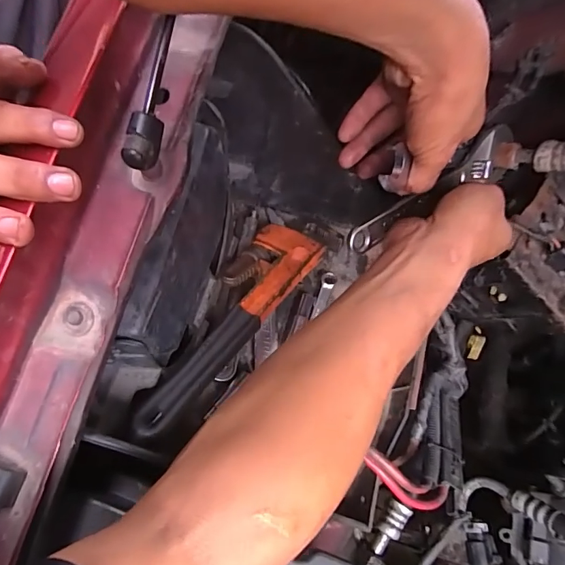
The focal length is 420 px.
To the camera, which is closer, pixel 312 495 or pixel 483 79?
pixel 312 495

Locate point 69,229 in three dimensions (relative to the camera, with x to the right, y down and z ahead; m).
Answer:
(-0.125, -0.031, 0.238)

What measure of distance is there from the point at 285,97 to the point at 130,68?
153 millimetres

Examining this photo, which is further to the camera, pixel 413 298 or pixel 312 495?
pixel 413 298

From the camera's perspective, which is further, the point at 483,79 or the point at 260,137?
the point at 260,137

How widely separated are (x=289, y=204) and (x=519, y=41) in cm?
24.5

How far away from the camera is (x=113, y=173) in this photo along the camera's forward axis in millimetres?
264

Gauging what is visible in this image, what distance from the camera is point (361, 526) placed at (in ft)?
1.176

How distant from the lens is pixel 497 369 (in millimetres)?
661

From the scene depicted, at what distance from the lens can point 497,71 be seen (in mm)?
453

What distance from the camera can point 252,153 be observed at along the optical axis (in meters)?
0.450

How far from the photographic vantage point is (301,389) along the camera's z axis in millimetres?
229

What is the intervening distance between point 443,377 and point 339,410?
0.857 ft

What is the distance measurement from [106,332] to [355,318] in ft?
0.492

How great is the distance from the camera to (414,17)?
246mm

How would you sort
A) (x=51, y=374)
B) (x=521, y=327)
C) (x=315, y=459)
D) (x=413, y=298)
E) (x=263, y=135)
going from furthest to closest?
(x=521, y=327) → (x=263, y=135) → (x=413, y=298) → (x=51, y=374) → (x=315, y=459)

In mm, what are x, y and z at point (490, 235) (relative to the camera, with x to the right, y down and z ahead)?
(138, -29, 312)

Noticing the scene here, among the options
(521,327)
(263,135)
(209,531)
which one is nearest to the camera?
(209,531)

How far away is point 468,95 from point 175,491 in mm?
281

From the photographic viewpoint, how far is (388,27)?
25.2 centimetres

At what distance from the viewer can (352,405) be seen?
0.738 ft

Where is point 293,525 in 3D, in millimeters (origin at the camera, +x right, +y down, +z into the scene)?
(4, 112, 187)

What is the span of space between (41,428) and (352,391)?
17.2cm
